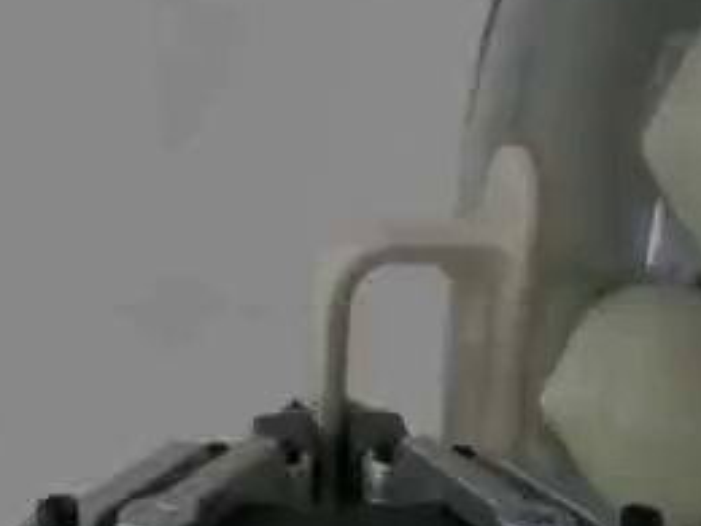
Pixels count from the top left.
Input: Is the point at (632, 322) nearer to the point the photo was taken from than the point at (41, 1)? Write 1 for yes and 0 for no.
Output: 1
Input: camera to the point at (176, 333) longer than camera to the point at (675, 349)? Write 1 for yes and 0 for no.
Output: 1
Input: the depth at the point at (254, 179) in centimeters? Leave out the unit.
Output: 52.5
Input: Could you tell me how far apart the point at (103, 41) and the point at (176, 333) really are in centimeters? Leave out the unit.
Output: 17.8
